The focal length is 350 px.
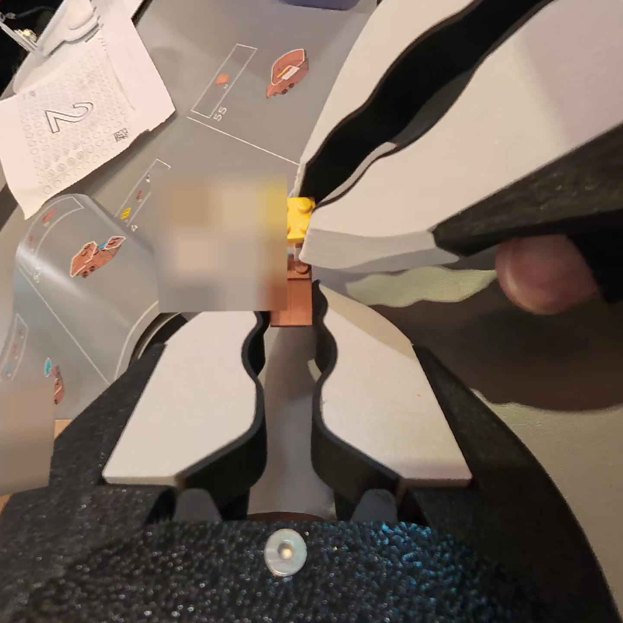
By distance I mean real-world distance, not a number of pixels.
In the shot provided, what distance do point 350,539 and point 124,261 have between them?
16.8 cm

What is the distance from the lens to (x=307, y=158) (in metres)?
0.11

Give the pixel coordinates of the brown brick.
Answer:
[298,300]

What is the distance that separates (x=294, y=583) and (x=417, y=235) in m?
0.06

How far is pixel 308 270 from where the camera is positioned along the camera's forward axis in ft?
0.42

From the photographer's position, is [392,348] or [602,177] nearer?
[602,177]

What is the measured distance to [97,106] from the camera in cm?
28.0

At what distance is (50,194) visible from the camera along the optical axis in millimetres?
253

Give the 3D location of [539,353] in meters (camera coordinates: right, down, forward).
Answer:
(0.079, 0.014, 0.126)

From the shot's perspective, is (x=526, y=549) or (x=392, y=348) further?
(x=392, y=348)

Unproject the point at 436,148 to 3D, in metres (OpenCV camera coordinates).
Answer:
(0.025, -0.033, 0.072)

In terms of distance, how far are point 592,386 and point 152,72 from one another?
34.1 cm

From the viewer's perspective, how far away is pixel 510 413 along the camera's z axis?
0.12m

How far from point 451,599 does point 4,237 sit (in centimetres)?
39.7

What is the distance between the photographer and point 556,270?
6.9 cm

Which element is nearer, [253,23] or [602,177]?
[602,177]

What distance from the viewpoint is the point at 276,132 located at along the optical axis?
0.20 metres

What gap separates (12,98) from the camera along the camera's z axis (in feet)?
0.98
